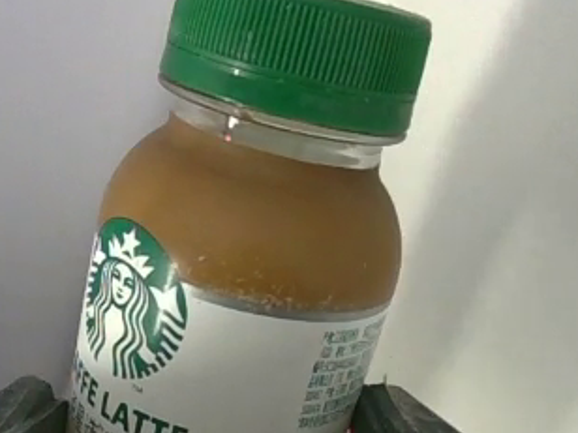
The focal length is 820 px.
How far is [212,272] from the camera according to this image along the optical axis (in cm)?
10.5

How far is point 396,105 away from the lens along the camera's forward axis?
0.363 feet

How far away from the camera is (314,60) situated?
10.3cm

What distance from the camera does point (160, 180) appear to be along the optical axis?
0.109 meters

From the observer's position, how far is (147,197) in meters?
0.109

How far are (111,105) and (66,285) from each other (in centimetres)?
7.8

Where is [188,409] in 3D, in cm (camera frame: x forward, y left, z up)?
(11.0, 1.4, -2.7)

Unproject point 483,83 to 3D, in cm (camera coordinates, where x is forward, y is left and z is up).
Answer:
(21.4, -4.8, 3.3)

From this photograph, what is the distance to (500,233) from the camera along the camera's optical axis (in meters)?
0.208

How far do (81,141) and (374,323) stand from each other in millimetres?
186

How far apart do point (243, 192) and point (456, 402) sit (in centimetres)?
12.9

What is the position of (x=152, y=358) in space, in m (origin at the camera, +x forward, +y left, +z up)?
(0.109, 0.019, -0.019)

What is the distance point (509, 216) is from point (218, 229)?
0.392 ft

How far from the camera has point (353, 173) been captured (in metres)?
0.114

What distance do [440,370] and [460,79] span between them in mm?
76

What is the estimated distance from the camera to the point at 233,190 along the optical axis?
0.107 m

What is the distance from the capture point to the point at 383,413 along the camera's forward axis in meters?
0.123
